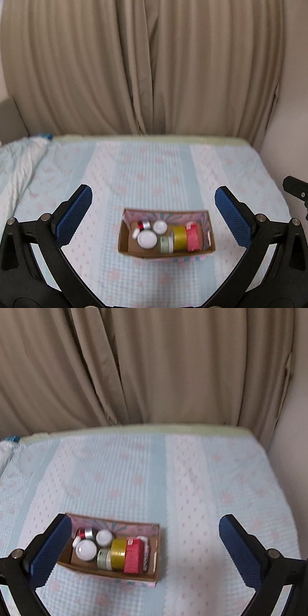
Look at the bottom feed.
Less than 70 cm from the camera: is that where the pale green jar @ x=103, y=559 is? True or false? true
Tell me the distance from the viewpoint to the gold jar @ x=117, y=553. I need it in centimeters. about 41.5 cm
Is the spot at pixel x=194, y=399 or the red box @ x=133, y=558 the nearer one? the red box @ x=133, y=558
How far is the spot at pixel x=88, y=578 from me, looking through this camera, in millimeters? about 427 mm
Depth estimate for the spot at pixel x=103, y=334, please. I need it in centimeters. about 62.2 cm
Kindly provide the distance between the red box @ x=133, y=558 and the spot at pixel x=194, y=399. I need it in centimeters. about 73.7 cm
